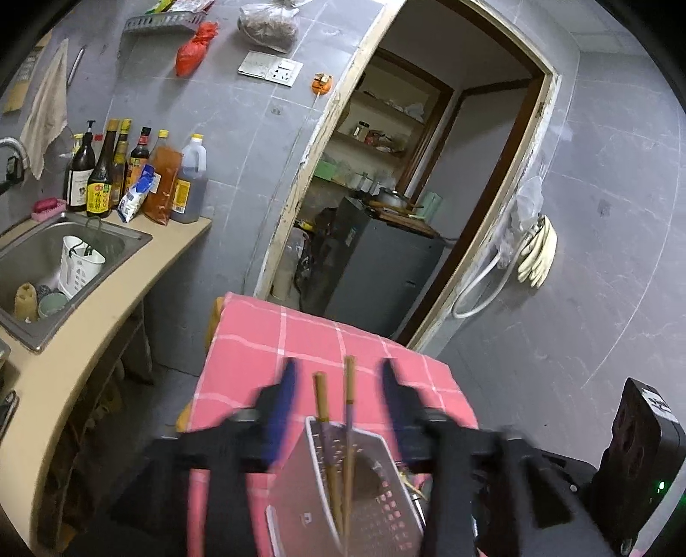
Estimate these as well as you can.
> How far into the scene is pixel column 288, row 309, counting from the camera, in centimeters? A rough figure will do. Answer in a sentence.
Looking through the camera, pixel column 288, row 309 is about 50 cm away.
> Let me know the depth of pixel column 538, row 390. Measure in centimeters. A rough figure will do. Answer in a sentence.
In camera coordinates, pixel column 538, row 390 has a depth of 63 cm.
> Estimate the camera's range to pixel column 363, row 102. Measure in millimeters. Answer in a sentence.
Looking through the camera, pixel column 363, row 102 is about 1654 mm away.
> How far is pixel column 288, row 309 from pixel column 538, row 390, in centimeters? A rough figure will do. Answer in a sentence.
The Euclidean distance from pixel column 288, row 309 to pixel column 538, row 390 measures 80 cm.
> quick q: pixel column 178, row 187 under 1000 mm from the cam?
Yes
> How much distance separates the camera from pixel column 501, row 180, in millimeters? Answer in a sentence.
From the viewpoint of this photo, pixel column 501, row 180 is 834 mm away.
